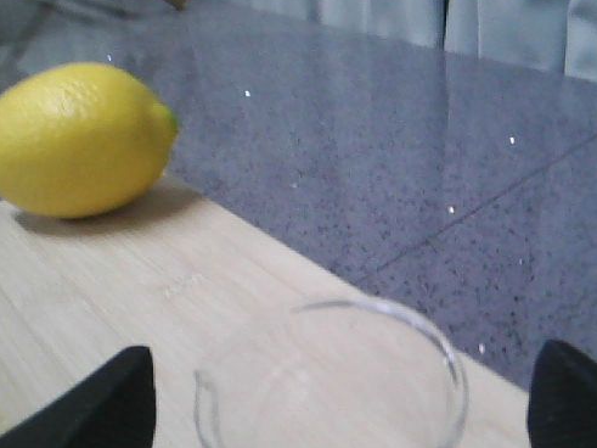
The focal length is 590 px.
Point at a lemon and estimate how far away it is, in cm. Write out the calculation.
Position in the image: (74, 139)
Endpoints: (12, 204), (137, 79)
Span in the image = √((137 - 12)² + (204 - 79)²) = 177 px
Actual span ≈ 7.6 cm
Distance = focal length × actual span / span in the image = 590 × 7.6 / 177 = 25.3 cm
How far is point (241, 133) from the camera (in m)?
0.412
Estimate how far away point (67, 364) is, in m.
0.195
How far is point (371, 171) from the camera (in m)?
0.353
